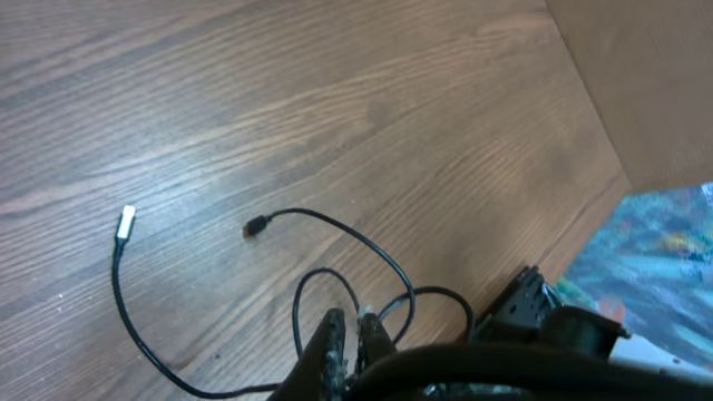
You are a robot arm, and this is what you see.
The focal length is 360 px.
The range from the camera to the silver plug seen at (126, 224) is 31.8 centimeters.
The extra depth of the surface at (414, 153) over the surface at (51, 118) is 18.7 centimeters.
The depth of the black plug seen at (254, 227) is 37.2 centimeters.
